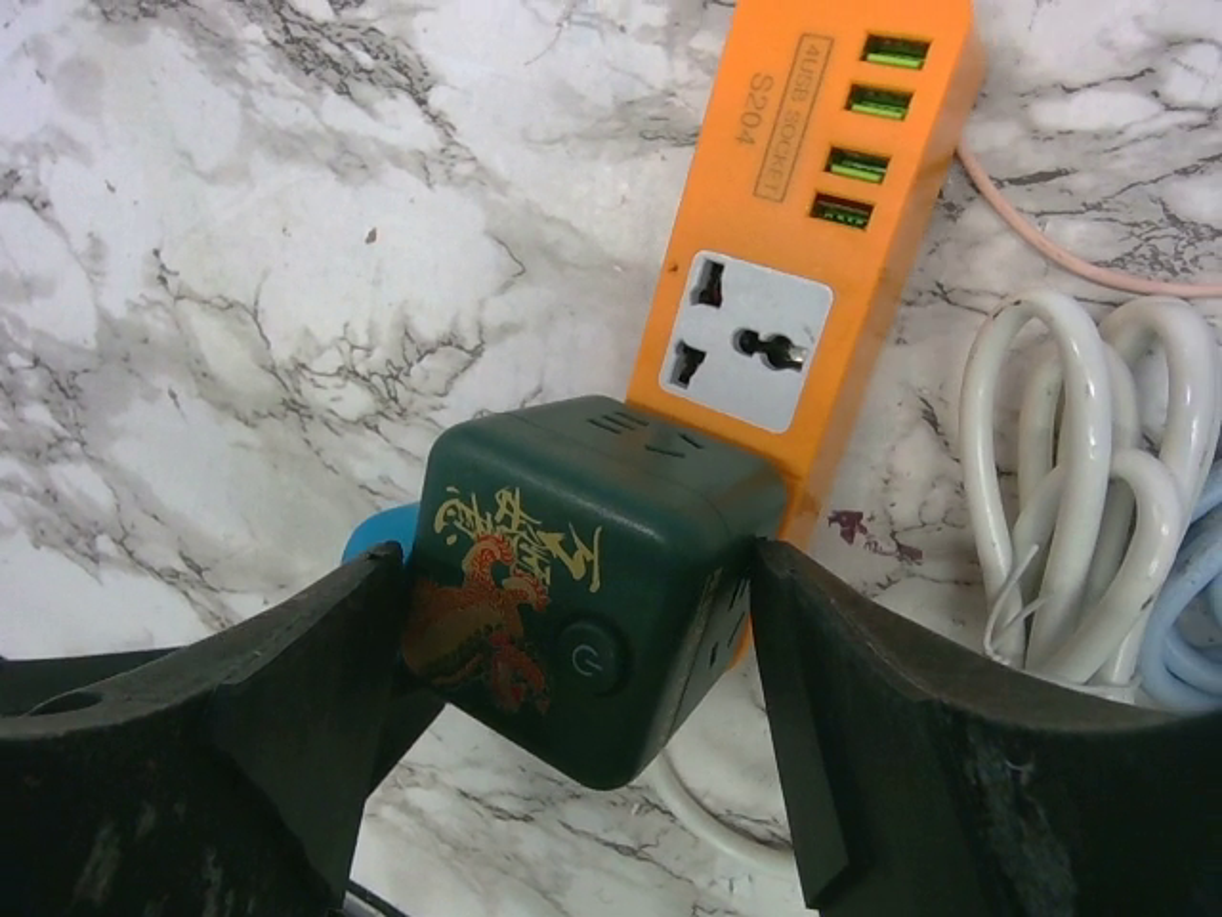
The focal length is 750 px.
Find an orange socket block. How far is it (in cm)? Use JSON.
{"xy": [842, 100], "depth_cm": 15.0}
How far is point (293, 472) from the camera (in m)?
0.273
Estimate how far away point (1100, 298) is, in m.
0.169
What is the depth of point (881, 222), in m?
0.150
